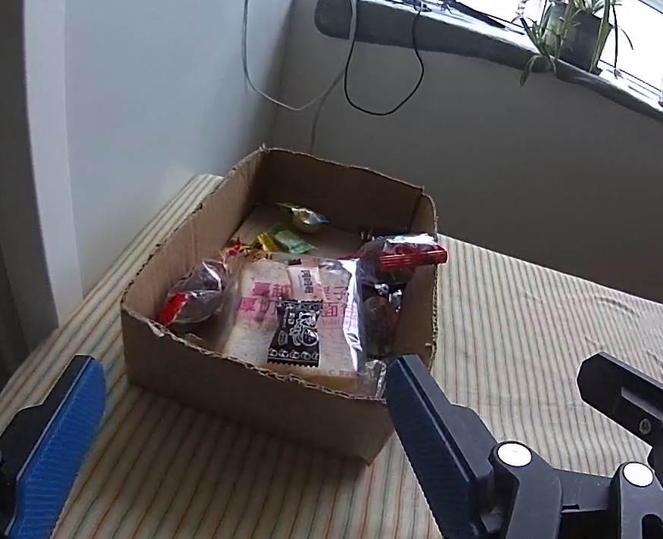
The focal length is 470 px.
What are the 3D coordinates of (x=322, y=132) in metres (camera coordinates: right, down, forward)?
(-0.012, -0.248, 0.827)

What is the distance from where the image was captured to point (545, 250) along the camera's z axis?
88.5 centimetres

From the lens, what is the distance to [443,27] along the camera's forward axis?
0.703 m

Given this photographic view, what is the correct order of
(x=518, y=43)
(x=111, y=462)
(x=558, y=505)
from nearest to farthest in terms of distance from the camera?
(x=558, y=505) < (x=111, y=462) < (x=518, y=43)

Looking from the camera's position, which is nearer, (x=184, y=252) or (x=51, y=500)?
(x=51, y=500)

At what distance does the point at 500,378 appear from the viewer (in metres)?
0.342

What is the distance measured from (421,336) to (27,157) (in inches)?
9.85

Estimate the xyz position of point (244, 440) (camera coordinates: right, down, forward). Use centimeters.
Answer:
(-4.6, 9.8, 24.9)

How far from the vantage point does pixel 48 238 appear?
24.0 centimetres

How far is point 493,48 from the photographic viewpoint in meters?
0.705

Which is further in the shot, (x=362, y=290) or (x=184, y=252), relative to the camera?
(x=362, y=290)

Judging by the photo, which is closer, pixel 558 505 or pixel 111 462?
pixel 558 505

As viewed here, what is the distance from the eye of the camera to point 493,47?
2.309 ft

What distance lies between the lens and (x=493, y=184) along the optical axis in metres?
0.830

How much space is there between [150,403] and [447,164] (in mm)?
709

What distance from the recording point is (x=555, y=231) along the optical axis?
0.859 metres

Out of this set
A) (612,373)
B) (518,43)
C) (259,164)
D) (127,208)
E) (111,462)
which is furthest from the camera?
(518,43)

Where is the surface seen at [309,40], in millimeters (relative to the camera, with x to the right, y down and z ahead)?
(-26, -395, 739)

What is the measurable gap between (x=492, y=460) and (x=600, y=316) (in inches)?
17.62

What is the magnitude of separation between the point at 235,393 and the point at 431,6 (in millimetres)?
1257

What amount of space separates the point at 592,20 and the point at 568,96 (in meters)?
0.155

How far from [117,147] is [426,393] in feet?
0.976

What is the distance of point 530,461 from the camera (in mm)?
77
